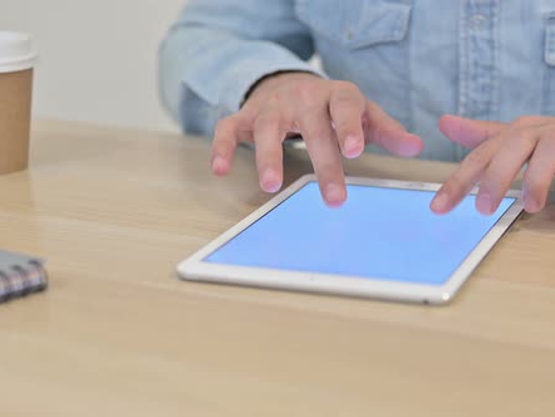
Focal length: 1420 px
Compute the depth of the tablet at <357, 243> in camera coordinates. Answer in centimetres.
90.7 centimetres

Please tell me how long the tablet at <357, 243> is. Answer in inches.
8.3 inches

